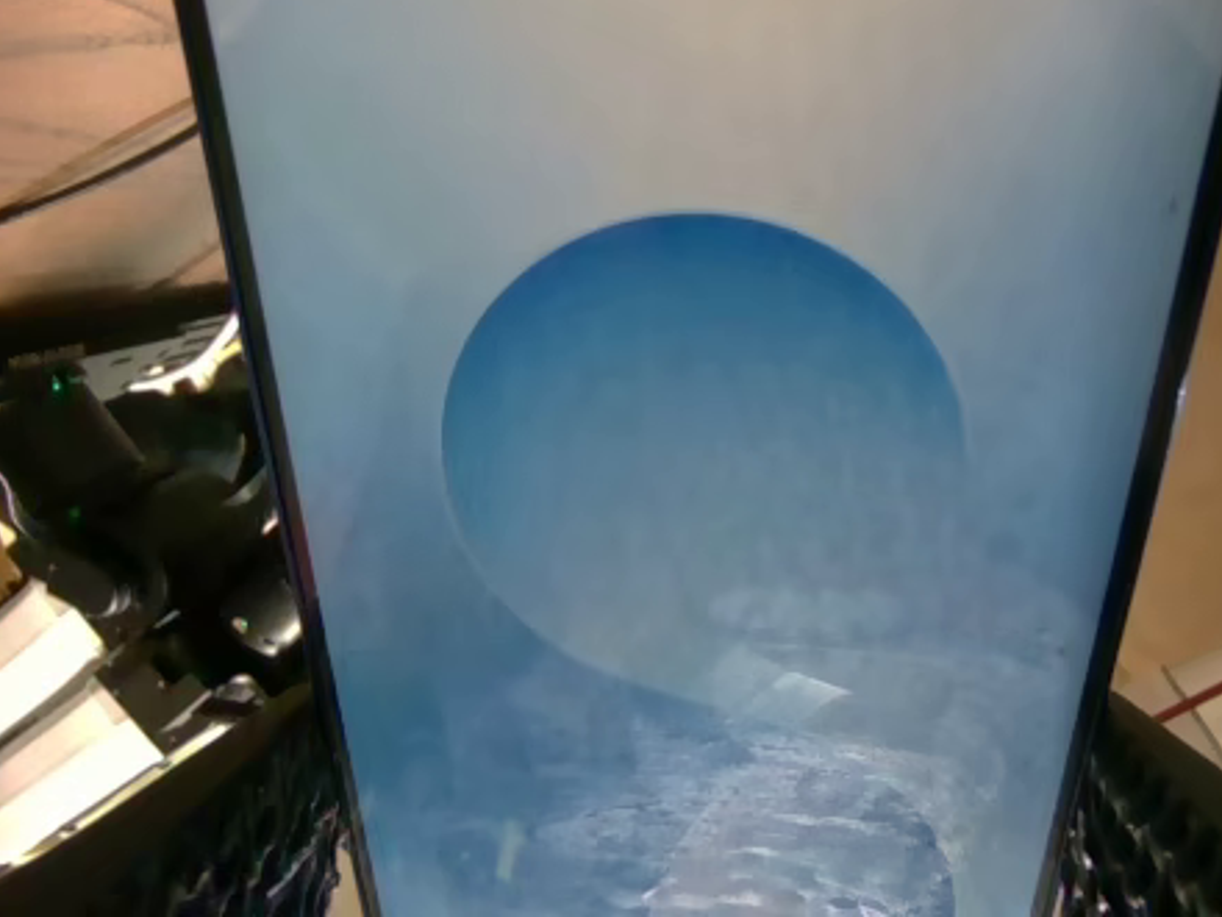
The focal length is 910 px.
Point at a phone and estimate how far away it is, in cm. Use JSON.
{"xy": [723, 198], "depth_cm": 7.1}
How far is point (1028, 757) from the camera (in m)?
0.089
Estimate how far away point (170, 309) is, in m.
0.541
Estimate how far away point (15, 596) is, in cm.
42.3
